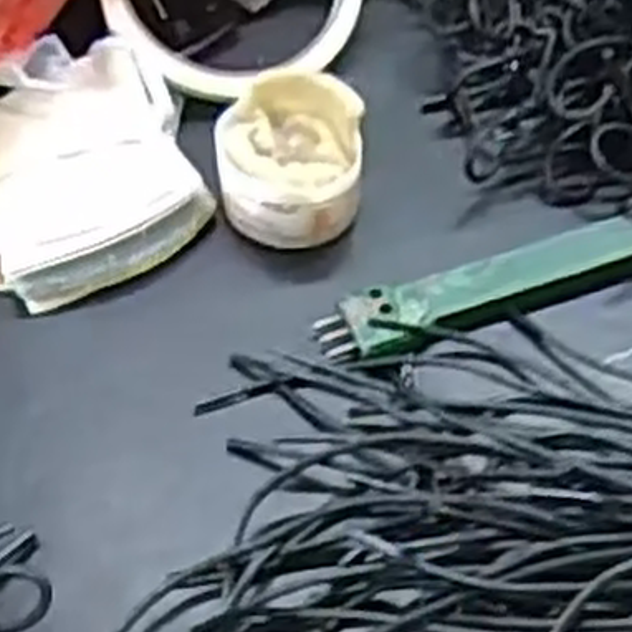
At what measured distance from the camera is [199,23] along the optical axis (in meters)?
0.471

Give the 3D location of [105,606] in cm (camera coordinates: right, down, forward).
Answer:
(-5.5, 7.6, 32.6)

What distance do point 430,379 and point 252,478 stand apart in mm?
60

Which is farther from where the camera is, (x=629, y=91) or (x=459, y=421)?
(x=629, y=91)

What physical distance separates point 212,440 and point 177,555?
0.038 metres

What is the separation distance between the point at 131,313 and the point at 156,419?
0.136 ft

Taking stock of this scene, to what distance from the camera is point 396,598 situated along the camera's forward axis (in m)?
0.326

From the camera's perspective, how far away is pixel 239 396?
36.8 centimetres

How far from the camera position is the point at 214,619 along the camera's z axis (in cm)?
31.9

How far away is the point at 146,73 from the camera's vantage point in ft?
1.394

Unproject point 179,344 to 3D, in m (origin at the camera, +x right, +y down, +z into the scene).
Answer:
(-0.041, 0.009, 0.384)

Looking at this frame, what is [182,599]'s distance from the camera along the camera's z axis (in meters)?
0.322

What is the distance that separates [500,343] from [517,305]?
1.3 centimetres

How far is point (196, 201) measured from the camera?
15.92 inches

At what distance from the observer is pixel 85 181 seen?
40.1cm

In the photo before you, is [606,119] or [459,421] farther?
[606,119]

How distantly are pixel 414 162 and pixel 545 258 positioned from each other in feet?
0.232

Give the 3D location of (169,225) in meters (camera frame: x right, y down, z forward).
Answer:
(-0.046, -0.028, 0.401)

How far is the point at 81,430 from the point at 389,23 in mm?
198

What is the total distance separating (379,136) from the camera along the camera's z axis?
44.0 cm
